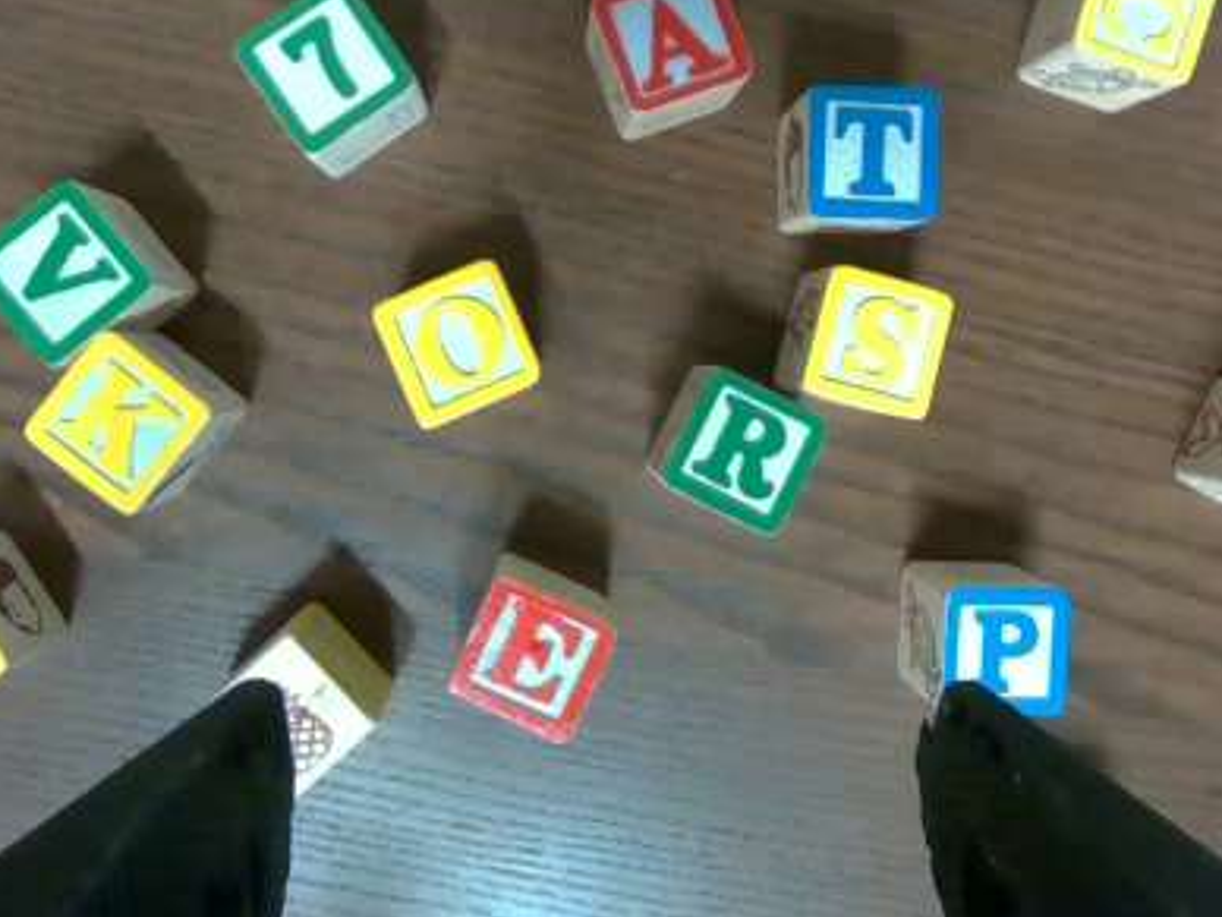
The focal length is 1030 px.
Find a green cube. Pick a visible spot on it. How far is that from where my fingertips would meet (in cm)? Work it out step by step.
Where the fingertips would meet: at (589, 741), depth ≈ 9.5 cm
Green cube: at (735, 445), depth ≈ 23.1 cm
Ahead = object depth − fingertip depth = 23.1 − 9.5 = 13.6 cm
Right of the fingertips ≈ 3.1 cm
Down from the fingertips ≈ -1.9 cm
Straight-line distance = √(ahead² + right² + down²) = √(13.6² + 3.1² + (-1.9)²) = 14.1 cm
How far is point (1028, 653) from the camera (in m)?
0.237
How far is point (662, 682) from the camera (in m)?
0.262
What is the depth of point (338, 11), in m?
0.222
